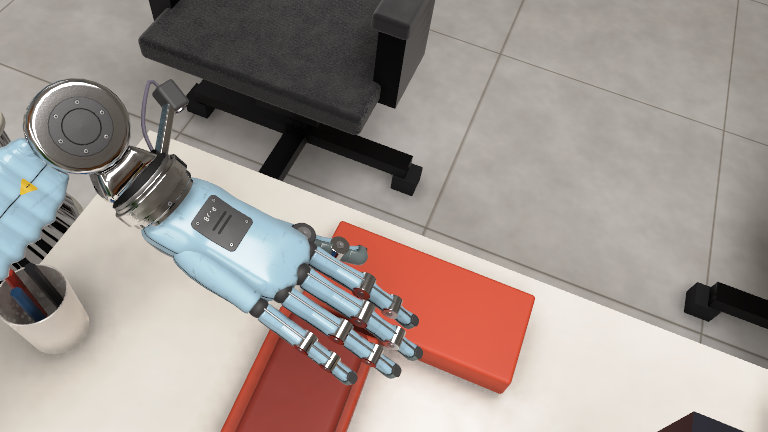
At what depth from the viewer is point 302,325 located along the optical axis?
0.736 meters

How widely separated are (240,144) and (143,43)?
55.2cm

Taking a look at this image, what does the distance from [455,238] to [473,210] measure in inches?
4.58

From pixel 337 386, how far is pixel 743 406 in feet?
1.749

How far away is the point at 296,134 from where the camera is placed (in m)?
1.816

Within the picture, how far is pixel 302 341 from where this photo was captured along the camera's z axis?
503 mm

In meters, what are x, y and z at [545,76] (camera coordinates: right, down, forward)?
(0.564, -0.487, 2.194)

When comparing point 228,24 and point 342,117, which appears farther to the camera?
point 228,24

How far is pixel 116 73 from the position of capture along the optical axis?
6.591 feet

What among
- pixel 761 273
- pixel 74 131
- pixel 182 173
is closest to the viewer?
pixel 74 131

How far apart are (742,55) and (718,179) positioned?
0.657 m

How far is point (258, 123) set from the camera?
6.139ft

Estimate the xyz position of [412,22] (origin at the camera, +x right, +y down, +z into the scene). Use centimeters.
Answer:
(5.5, -37.0, 120.2)

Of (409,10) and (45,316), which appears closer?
(45,316)

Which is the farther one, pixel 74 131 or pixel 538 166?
pixel 538 166

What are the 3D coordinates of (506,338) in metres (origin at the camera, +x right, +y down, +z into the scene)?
(0.153, 0.153, 0.785)

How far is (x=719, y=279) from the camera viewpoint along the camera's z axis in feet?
5.925

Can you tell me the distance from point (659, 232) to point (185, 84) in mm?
1538

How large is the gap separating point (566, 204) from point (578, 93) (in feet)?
1.586

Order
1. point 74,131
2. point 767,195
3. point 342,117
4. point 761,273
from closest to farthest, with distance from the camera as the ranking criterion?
point 74,131
point 342,117
point 761,273
point 767,195

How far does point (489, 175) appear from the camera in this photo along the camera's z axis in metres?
1.931

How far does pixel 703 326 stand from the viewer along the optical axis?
5.636ft

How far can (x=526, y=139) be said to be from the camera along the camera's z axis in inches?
79.75
